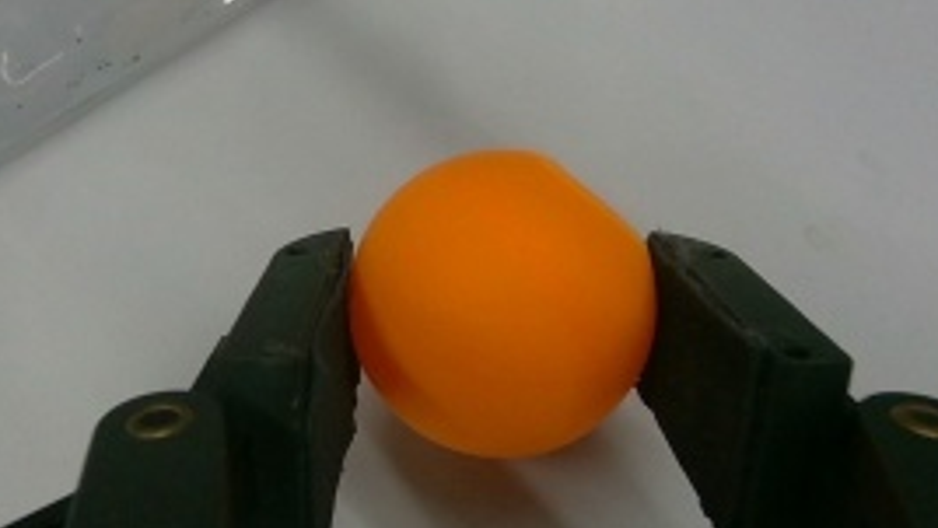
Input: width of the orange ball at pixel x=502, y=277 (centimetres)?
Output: 3.3 centimetres
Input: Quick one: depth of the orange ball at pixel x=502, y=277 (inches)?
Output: 2.9 inches
